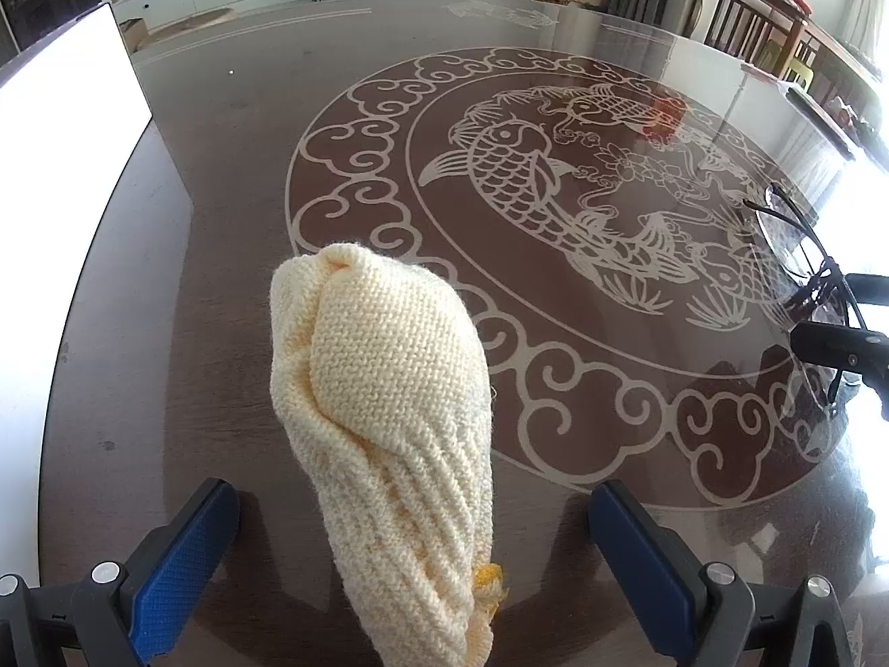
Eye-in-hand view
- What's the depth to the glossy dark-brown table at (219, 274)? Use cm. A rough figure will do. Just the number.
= 15
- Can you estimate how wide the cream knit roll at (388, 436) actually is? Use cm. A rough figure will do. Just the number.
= 4
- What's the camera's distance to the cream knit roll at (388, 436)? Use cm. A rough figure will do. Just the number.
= 7
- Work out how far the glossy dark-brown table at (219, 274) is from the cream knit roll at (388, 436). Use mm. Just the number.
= 115
